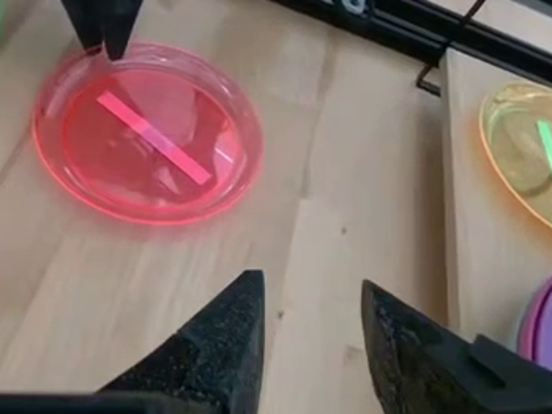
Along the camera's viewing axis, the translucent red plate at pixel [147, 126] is 36.0 cm out.
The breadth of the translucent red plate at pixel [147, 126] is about 15.7 cm.
